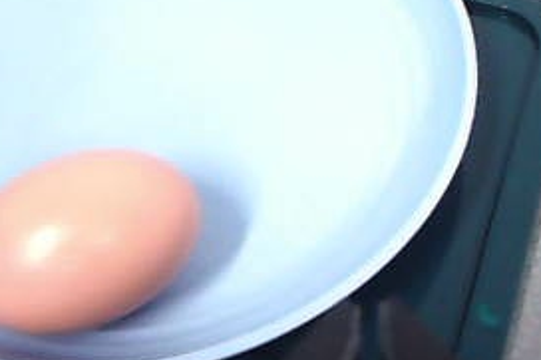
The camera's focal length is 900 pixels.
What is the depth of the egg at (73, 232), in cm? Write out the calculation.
Physical span ≈ 4.3 cm
Endpoints: (40, 165), (115, 316)
Span in pixels = sqrt((115 - 40)^2 + (316 - 165)^2) = 169 px
Distance = focal length * physical span / span in pixels = 900 * 4.3 / 169 = 22.9 cm
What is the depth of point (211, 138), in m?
0.28
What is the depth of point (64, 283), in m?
0.20
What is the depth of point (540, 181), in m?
0.27
